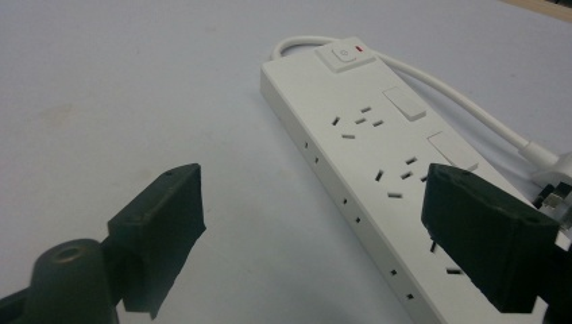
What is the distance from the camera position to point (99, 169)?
7.26 inches

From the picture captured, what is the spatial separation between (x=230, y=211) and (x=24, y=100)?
0.582 ft

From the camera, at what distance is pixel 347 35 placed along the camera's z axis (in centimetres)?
27.3

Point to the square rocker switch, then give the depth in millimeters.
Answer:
[344, 56], 214 millimeters

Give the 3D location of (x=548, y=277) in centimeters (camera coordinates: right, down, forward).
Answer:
(5.8, 2.6, 6.5)

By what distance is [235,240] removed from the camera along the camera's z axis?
16.4 cm

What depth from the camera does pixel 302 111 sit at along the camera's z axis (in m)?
0.19

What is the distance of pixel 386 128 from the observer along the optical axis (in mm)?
182

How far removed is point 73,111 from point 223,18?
0.507ft

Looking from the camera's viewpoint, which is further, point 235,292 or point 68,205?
point 68,205

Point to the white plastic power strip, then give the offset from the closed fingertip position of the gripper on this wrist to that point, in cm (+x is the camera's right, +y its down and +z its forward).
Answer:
(377, 162), offset (4.4, -0.6, 5.6)

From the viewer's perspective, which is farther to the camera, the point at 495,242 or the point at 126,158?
the point at 126,158

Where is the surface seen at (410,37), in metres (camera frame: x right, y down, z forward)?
(0.119, -0.118, 0.276)

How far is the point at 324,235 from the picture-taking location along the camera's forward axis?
0.17 meters

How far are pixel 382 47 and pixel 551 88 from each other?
14.4 centimetres

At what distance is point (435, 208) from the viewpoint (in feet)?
0.29

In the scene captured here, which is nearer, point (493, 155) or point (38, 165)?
point (38, 165)

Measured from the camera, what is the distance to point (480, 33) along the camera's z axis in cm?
28.6

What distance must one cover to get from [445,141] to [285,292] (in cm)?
12.9
